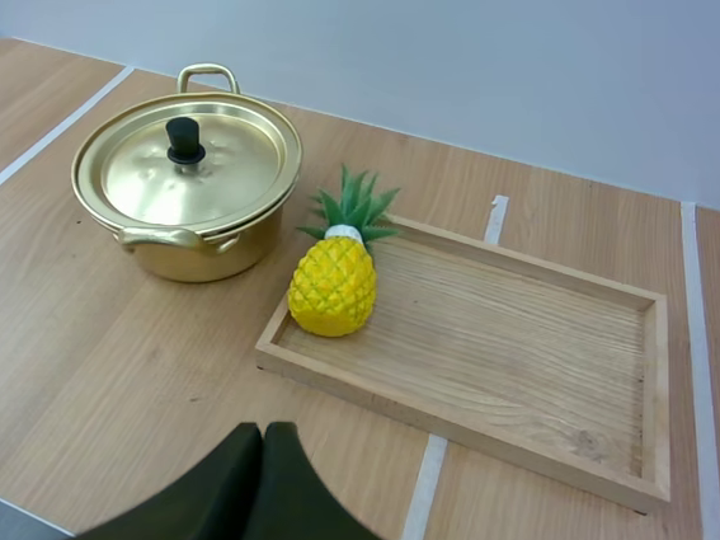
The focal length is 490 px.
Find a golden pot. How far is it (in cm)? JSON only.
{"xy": [188, 174], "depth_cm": 35.2}
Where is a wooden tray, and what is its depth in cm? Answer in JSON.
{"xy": [525, 358], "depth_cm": 34.5}
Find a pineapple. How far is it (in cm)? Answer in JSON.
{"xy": [333, 289], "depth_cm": 30.9}
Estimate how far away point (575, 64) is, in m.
0.405
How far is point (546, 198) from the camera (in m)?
0.456
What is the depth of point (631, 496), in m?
0.284
